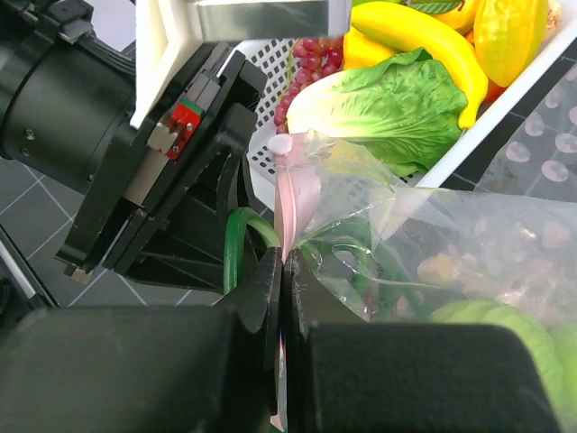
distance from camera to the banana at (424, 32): 33 centimeters
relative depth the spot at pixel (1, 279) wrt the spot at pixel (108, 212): 30 centimeters
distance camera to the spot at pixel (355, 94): 35 centimeters
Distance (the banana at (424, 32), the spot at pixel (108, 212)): 33 centimeters
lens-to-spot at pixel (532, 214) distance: 32 centimeters
